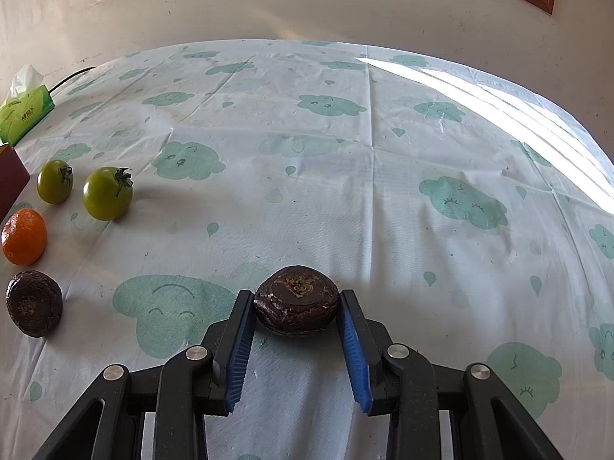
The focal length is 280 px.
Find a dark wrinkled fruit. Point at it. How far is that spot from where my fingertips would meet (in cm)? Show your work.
Where the fingertips would meet: at (297, 305), depth: about 12.9 cm
Dark wrinkled fruit: at (297, 301), depth: about 10.7 cm
Forward = object depth - fingertip depth = 10.7 - 12.9 = -2.2 cm
Right of the fingertips: about 0.0 cm
Down from the fingertips: about -0.8 cm
Distance = sqrt(forward^2 + right^2 + down^2) = sqrt((-2.2)^2 + 0.0^2 + (-0.8)^2) = 2.3 cm
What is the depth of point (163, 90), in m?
0.301
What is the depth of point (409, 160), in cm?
19.7
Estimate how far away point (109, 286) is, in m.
0.134
